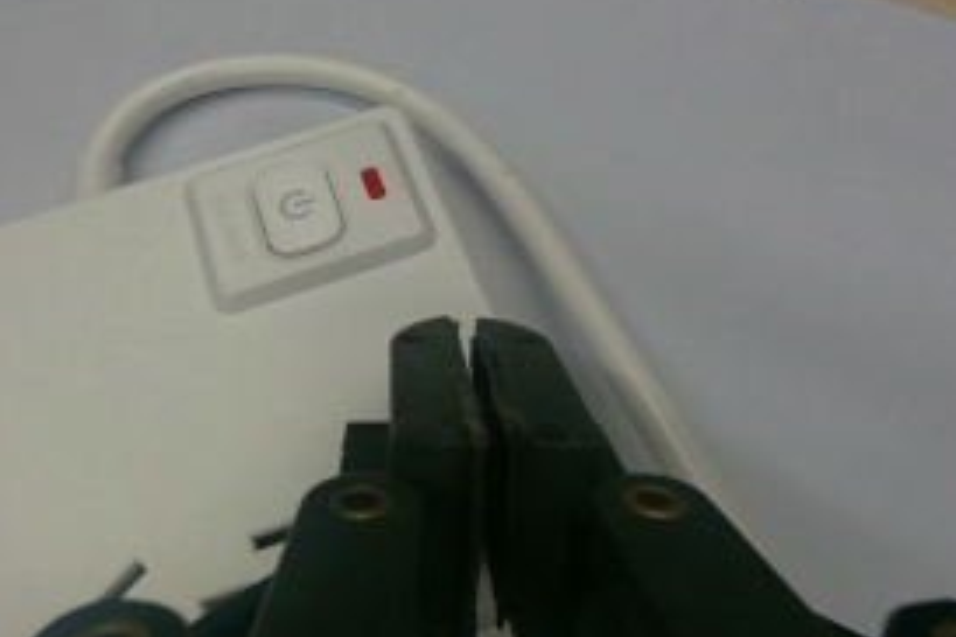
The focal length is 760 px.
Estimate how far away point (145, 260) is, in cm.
13.0
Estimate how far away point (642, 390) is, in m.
0.124
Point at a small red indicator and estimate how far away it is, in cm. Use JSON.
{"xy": [369, 173], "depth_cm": 13.2}
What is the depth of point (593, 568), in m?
0.069
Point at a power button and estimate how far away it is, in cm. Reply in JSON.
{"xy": [299, 208], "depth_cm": 12.9}
